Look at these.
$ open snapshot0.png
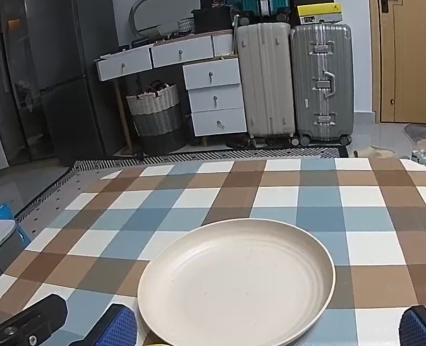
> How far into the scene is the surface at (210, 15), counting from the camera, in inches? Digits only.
71.6
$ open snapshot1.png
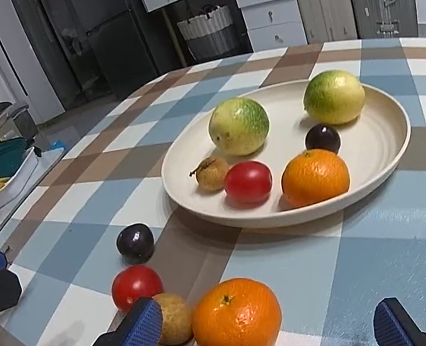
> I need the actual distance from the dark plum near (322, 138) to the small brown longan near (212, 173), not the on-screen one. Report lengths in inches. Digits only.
3.3
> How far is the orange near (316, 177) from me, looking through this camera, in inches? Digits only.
6.9
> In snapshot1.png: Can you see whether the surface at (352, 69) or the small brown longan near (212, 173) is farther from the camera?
surface at (352, 69)
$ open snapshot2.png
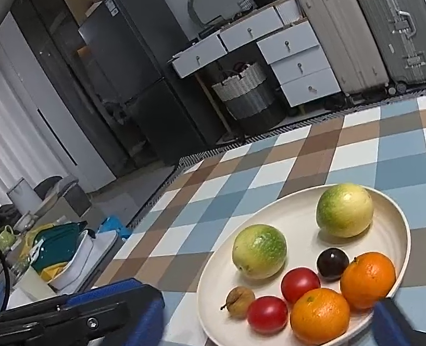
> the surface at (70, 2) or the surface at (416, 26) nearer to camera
surface at (416, 26)
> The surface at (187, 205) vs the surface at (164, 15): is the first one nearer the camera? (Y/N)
Y
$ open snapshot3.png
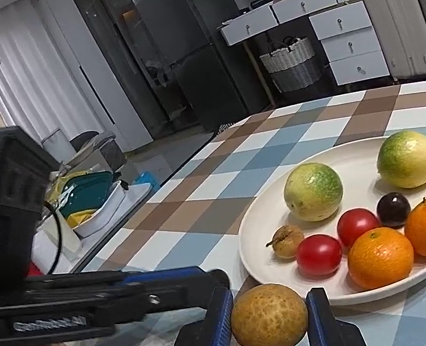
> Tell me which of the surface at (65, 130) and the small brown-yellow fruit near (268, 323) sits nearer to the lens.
small brown-yellow fruit near (268, 323)
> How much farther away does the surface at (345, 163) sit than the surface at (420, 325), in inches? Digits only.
6.7
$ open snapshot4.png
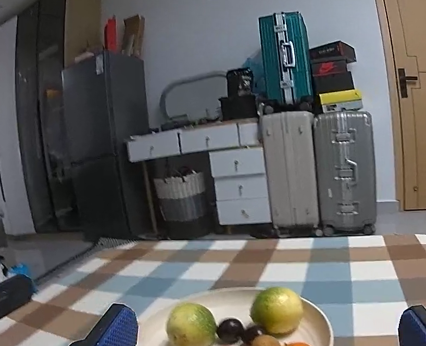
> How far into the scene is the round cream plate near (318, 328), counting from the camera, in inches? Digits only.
10.5
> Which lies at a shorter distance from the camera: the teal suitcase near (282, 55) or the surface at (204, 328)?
surface at (204, 328)
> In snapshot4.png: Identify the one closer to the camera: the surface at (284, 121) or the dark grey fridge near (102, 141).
surface at (284, 121)
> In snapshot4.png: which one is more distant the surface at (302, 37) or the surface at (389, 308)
surface at (302, 37)
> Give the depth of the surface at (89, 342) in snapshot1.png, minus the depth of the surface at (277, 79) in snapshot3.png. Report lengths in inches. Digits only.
-76.1
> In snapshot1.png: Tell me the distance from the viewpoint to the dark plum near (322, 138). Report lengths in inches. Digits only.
8.8
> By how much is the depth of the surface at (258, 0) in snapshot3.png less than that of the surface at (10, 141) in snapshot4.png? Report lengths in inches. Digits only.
39.6
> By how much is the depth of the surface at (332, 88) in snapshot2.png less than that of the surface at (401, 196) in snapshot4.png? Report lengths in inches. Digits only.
12.3
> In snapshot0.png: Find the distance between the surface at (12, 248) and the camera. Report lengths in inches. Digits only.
30.7
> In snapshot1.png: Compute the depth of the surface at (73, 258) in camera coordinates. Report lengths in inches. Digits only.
10.2
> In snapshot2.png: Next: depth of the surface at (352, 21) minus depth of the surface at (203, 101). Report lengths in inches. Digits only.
-37.5
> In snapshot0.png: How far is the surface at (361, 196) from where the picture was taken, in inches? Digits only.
17.4
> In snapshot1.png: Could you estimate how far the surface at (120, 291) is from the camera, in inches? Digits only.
6.6
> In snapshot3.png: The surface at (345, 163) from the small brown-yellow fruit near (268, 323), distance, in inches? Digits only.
9.7
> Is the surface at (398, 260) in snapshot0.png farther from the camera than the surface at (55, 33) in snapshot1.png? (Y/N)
N
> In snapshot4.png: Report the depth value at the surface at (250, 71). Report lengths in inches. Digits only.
78.6
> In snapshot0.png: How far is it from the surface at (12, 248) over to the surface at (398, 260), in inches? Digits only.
36.7
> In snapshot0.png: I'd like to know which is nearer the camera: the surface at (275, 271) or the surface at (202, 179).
surface at (275, 271)
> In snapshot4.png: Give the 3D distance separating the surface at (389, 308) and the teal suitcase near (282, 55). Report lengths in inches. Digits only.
71.0
